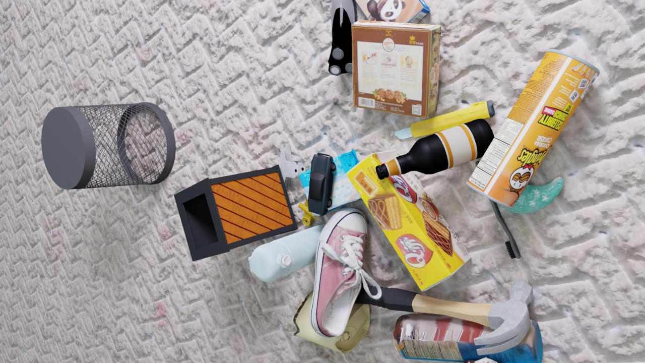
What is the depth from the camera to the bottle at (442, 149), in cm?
72.1
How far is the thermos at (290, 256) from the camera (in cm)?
85.9
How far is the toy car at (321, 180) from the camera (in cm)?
83.9
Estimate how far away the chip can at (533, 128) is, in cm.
65.7
